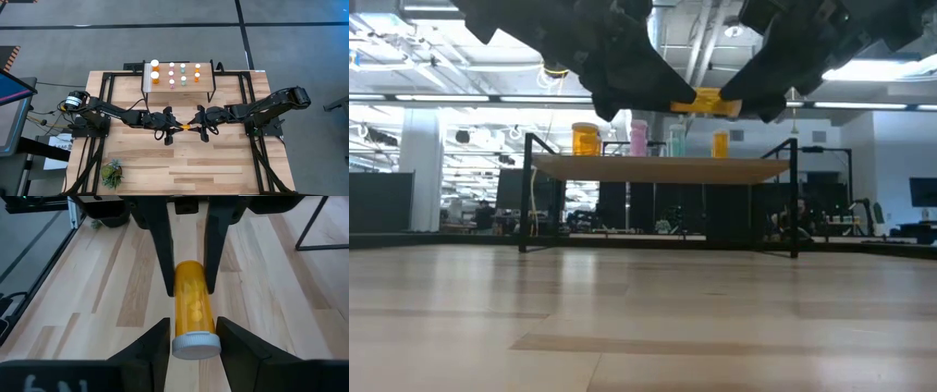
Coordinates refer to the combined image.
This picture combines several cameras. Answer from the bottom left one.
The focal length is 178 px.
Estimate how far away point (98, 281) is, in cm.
35.2
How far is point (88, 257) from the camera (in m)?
0.402
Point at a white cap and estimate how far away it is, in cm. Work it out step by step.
Location: (196, 346)
Endpoints: (172, 345), (220, 345)
Apparent size = 220 - 172 = 48 px
Physical size ~ 2.4 cm
Depth = focal length * physical size / apparent size = 178 * 2.4 / 48 = 8.9 cm
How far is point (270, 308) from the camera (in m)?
0.280
